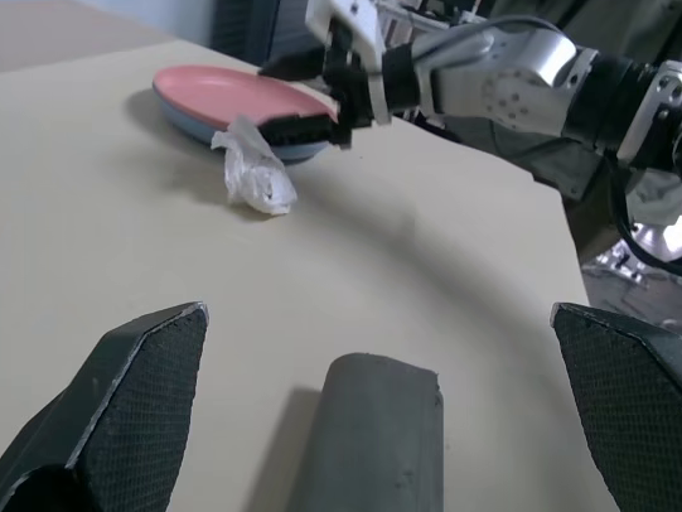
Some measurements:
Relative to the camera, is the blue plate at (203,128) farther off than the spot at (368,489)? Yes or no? Yes.
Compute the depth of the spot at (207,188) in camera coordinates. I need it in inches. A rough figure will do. Approx. 16 inches.
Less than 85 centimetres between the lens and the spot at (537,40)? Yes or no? Yes.
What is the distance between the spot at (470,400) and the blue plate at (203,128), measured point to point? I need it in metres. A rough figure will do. Approx. 0.33 metres.
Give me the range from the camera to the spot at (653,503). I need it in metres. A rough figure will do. Approx. 0.07 metres.
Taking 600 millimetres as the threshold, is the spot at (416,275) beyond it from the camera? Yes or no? No.
